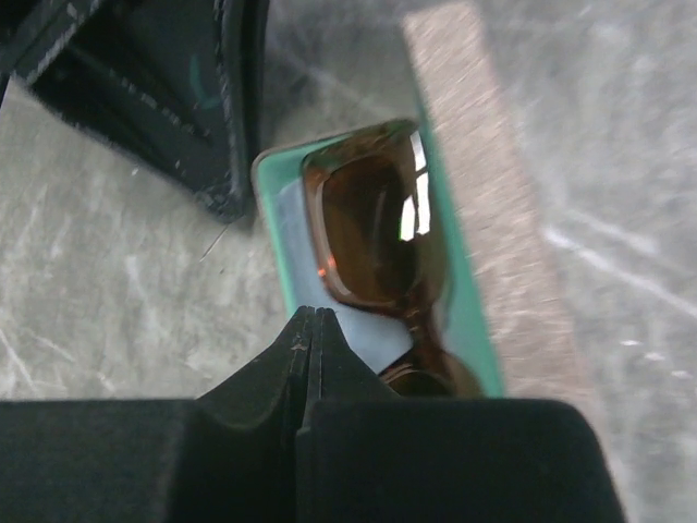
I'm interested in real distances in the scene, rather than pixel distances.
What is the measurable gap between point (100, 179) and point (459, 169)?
0.17m

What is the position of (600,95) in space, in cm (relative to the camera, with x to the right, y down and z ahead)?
(9.6, -6.3, 18.2)

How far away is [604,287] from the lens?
17.7 cm

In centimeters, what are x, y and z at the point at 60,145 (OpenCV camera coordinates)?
(-13.5, -5.4, 21.5)

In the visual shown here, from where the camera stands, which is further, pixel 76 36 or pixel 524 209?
pixel 76 36

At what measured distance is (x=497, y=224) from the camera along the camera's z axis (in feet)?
0.34

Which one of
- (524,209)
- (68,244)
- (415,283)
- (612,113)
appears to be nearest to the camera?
(524,209)

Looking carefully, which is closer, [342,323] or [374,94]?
[342,323]

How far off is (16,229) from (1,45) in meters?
0.12

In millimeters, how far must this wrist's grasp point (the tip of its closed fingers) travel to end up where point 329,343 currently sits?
39

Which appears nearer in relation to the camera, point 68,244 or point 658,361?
point 658,361

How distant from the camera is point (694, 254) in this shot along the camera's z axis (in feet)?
0.57

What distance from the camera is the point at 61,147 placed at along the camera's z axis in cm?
21.5

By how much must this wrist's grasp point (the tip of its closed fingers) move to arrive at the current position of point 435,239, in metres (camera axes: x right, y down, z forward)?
(0.039, -0.025, 0.007)

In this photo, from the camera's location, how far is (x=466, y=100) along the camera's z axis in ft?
0.35

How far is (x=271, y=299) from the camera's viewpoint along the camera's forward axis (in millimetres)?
195

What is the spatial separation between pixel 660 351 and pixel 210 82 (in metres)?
0.18

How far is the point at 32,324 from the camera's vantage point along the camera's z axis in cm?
21.0

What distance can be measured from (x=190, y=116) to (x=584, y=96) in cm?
14.6

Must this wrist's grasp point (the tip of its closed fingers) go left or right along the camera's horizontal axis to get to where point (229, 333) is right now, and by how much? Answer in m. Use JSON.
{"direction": "left", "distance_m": 0.039}

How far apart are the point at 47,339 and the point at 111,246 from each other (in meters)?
0.05

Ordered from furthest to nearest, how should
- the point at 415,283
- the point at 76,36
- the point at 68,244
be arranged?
the point at 68,244 → the point at 415,283 → the point at 76,36

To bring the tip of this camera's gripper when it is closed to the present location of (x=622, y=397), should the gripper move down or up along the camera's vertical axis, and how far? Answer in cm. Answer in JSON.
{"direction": "down", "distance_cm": 3.1}

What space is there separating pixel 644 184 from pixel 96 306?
9.02 inches

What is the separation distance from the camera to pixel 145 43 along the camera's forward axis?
136mm

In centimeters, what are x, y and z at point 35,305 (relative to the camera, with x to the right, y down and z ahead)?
(-14.4, 2.0, 21.0)

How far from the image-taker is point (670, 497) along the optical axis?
169 mm
